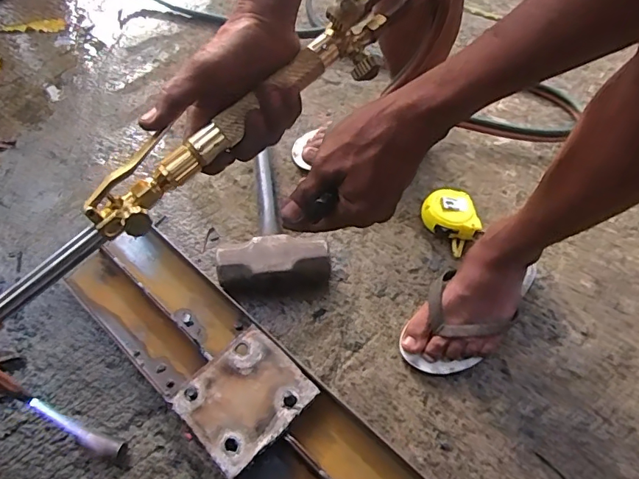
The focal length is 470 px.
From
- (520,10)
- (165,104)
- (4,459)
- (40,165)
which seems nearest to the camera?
(520,10)

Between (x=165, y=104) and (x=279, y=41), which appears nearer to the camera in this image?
(x=165, y=104)

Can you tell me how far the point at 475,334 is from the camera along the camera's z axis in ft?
2.055

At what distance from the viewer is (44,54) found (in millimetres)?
950

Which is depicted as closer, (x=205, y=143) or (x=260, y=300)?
(x=205, y=143)

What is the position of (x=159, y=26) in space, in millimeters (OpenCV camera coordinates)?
(-359, -475, 1002)

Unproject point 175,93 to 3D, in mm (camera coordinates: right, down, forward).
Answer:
(-108, -108, 337)

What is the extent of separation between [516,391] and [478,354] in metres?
0.062

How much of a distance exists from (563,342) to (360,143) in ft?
1.605

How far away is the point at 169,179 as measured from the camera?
0.364 meters

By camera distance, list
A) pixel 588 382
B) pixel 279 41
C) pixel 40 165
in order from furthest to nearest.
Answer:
pixel 40 165 > pixel 588 382 > pixel 279 41

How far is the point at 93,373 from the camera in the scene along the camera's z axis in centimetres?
60.6

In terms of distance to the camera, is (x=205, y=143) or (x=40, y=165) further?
(x=40, y=165)

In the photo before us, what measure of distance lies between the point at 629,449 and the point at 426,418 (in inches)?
8.79

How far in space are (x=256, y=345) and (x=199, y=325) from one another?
0.095m

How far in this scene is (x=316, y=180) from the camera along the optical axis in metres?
0.357

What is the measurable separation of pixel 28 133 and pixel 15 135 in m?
0.024

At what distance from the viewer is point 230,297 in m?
0.662

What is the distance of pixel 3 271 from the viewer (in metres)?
0.678

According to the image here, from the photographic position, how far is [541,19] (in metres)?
0.286

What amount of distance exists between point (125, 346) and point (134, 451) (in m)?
0.131

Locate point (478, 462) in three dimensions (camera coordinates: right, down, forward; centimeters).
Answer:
(17.6, 25.6, 58.5)

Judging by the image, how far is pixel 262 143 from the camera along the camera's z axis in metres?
0.389
